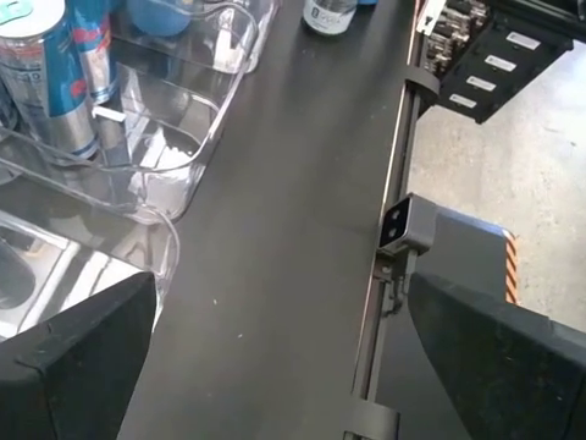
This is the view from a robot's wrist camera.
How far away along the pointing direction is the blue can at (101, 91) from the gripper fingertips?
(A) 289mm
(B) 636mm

A

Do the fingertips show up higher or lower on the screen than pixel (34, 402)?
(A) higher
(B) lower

A

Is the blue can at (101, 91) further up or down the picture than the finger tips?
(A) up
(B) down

A

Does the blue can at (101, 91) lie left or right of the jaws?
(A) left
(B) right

A

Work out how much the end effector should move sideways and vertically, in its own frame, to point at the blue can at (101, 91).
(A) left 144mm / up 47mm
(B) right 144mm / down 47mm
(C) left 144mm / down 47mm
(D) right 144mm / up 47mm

A

